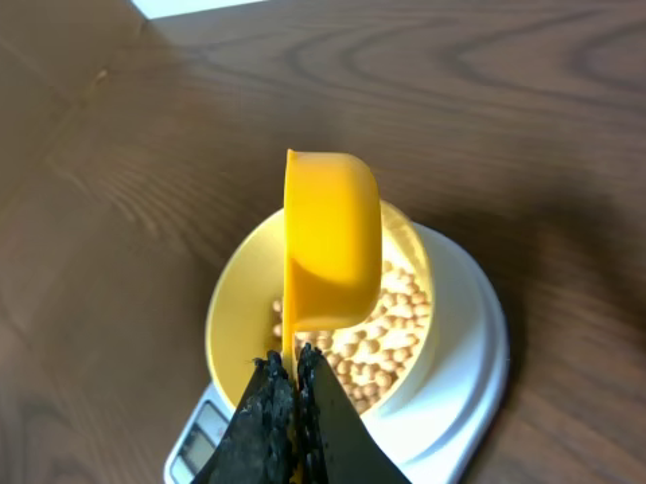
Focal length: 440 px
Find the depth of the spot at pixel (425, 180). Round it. ~0.31 m.
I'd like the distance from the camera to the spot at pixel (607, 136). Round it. ~0.26 m.
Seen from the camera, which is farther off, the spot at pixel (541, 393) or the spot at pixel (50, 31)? The spot at pixel (50, 31).
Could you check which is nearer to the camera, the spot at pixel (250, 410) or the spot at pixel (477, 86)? The spot at pixel (250, 410).
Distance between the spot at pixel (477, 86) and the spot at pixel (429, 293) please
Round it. ~0.22 m.
